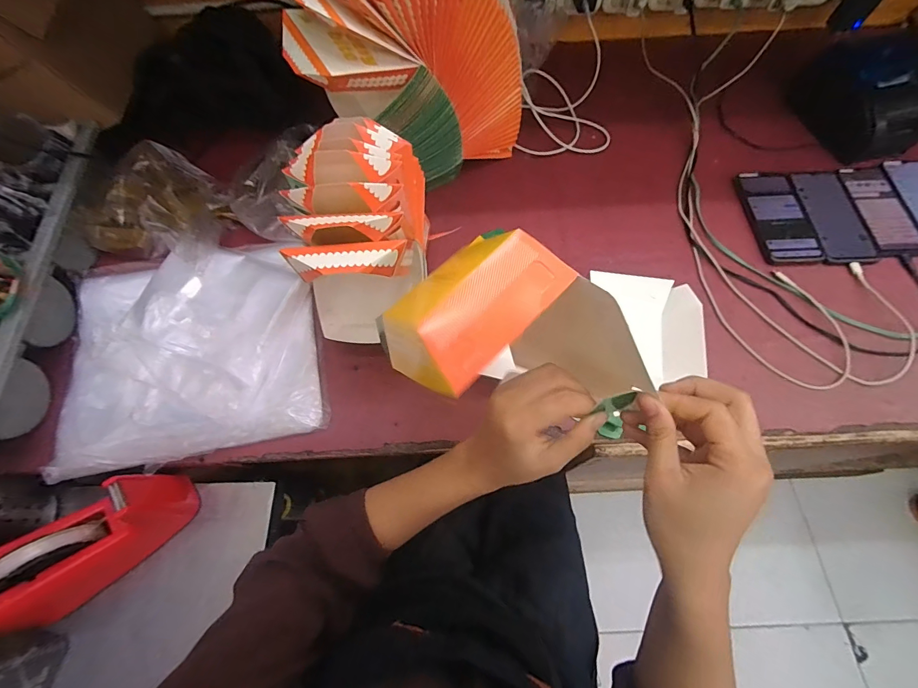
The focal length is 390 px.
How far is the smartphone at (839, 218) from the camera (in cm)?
59.0
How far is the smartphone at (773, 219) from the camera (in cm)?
59.1
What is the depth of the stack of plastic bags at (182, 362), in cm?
51.9
